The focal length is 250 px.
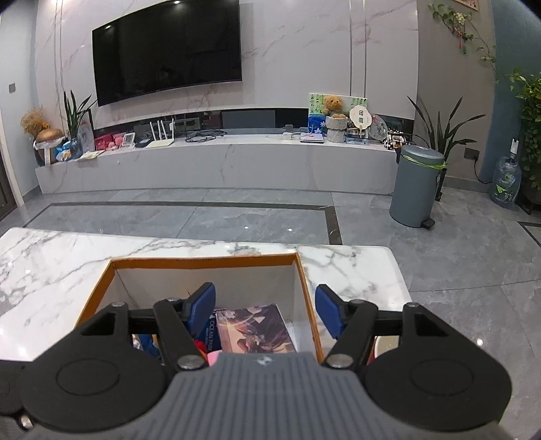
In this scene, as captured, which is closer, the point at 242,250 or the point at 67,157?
the point at 242,250

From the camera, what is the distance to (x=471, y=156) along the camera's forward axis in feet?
4.900

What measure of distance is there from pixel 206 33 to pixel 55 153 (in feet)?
5.652

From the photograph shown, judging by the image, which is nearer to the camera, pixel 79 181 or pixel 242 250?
pixel 242 250

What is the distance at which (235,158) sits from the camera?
1532 mm

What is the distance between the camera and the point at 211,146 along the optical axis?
150.4 centimetres

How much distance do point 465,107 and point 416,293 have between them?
59.35 inches

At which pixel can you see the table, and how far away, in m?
[61,257], 0.443 m

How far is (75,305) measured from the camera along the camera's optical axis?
335 mm

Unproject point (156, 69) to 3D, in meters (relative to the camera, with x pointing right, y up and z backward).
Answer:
(-0.757, 1.082, -1.375)

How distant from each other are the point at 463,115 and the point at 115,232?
248.7 centimetres

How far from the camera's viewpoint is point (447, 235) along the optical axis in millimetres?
1149

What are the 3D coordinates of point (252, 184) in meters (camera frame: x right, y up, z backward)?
(-0.092, 0.274, -1.618)

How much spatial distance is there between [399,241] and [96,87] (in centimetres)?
235.0

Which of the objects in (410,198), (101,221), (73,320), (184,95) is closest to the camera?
(73,320)

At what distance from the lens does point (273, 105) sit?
1563 millimetres

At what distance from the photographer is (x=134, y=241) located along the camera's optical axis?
0.491 metres

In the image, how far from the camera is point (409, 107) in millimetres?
1408
